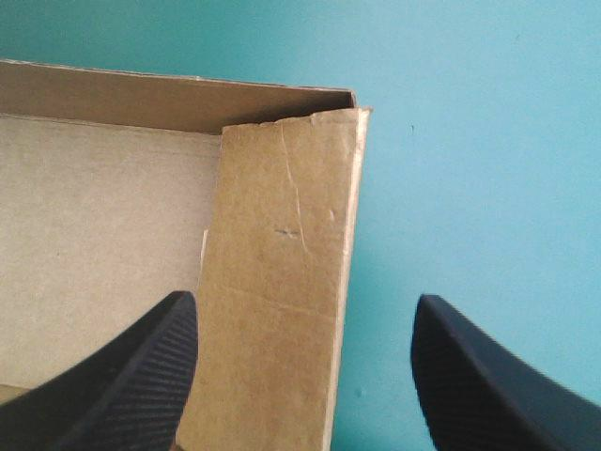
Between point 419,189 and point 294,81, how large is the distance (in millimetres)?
107

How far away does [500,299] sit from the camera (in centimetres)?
28.4

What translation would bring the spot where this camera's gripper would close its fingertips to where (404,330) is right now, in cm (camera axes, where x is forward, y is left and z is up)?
(16.4, -6.3, -4.6)

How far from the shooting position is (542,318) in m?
0.28

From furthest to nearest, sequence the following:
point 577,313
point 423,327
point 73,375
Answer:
1. point 577,313
2. point 423,327
3. point 73,375

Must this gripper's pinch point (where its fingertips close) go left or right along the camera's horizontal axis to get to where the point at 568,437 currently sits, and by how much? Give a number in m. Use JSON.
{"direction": "right", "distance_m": 0.035}

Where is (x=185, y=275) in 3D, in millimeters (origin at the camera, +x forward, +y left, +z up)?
(289, 71, -45)

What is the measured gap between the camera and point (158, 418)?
9.4cm

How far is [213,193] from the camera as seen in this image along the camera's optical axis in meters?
0.29

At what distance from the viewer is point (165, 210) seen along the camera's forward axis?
0.29 meters

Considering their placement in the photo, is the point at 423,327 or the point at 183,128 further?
the point at 183,128

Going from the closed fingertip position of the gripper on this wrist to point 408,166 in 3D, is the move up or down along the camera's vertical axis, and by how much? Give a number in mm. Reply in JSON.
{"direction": "up", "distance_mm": 56}

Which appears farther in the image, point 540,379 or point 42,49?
point 42,49

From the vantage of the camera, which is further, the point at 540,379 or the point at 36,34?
the point at 36,34

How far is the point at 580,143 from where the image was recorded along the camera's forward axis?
289 millimetres

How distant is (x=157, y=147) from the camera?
29.7 centimetres

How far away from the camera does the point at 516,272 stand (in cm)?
28.5

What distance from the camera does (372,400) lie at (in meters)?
0.28

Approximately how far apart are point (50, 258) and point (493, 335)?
0.28 meters

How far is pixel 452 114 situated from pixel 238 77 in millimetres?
140

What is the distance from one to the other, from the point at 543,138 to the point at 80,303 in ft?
1.00

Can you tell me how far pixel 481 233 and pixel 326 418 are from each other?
0.546 feet

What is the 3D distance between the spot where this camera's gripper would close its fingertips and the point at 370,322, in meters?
0.18

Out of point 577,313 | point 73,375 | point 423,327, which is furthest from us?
point 577,313

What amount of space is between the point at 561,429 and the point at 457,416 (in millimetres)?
30

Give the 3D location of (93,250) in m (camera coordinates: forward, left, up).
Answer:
(0.293, 0.129, -0.029)

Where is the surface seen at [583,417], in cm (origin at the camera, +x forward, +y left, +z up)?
(6.9, -4.2, -3.2)
